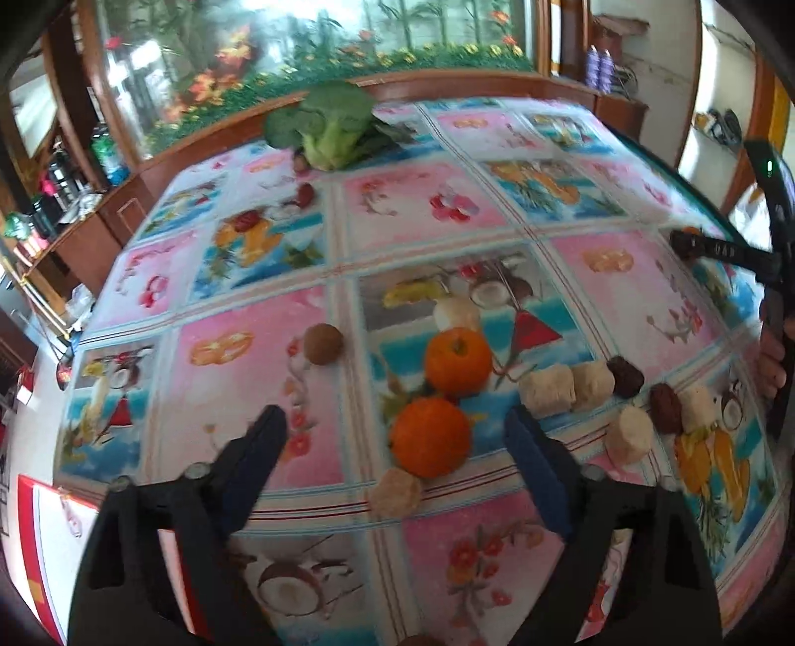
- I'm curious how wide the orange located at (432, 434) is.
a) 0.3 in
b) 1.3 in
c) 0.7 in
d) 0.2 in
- b) 1.3 in
